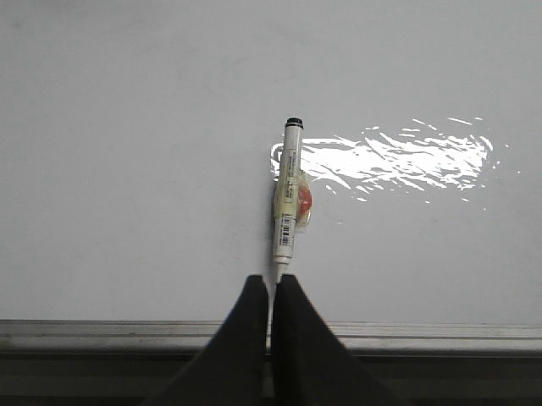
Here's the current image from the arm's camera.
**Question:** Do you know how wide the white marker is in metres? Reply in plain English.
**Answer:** I'd put it at 0.017 metres.

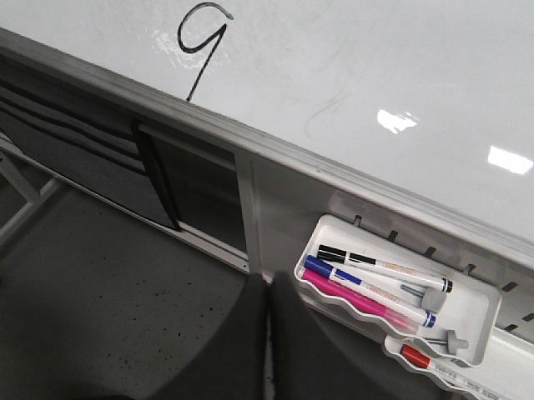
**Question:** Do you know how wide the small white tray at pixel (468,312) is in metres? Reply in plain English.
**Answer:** I'd put it at 0.086 metres.

